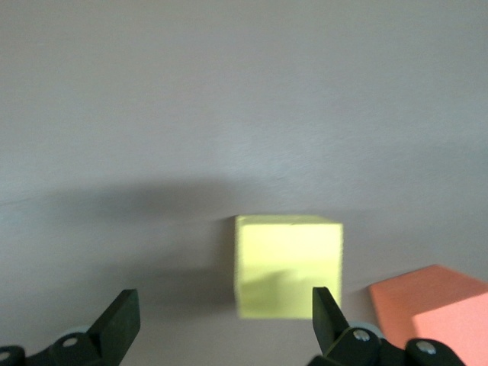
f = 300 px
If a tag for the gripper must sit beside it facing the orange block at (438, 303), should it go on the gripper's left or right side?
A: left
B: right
B
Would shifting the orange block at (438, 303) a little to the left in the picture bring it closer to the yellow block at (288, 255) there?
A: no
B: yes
B
